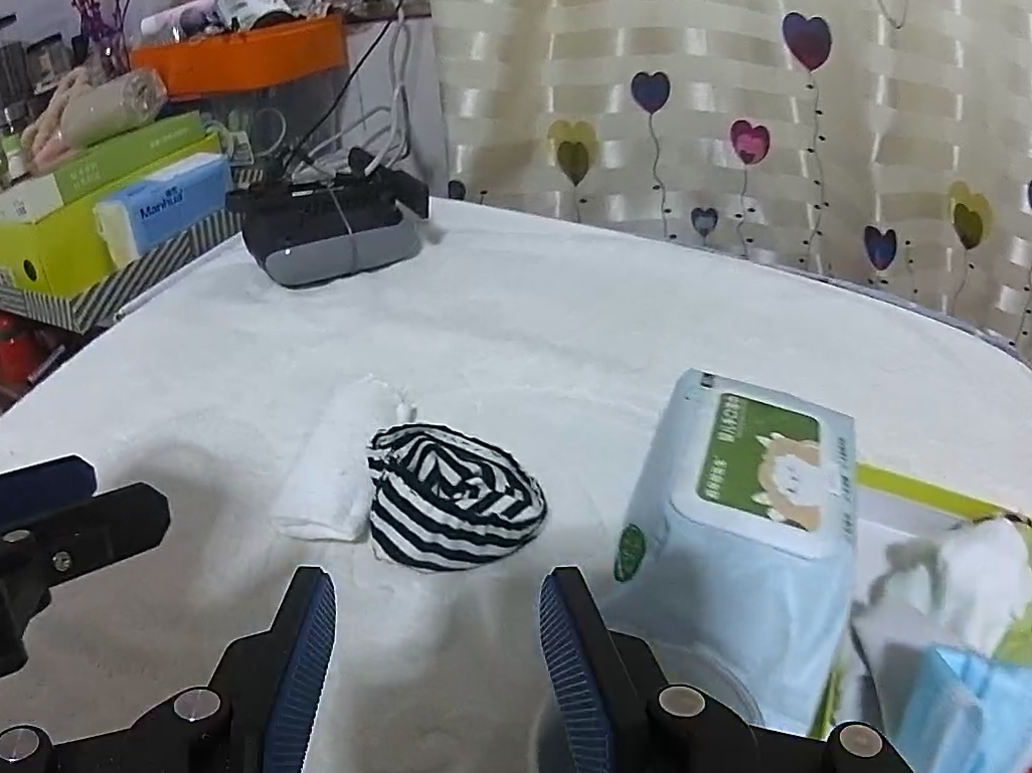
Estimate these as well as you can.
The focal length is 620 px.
3D distance between the white cloth at (326, 497) and the striped cloth at (455, 501) (centimeters): 6.3
depth reading for the striped cloth at (455, 501) (centimeters): 25.9
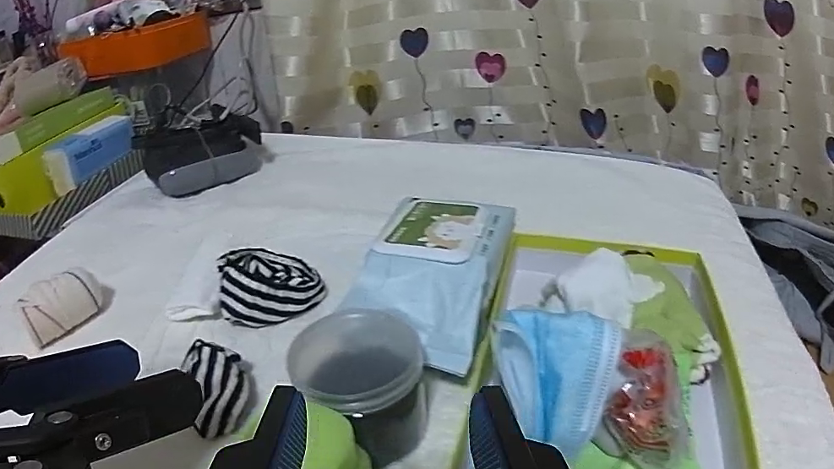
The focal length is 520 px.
3D distance between the black-and-white striped cloth at (261, 288) and the white cloth at (599, 285) (centimeters): 22.7
depth reading for the black-and-white striped cloth at (261, 288) (centimeters): 36.3
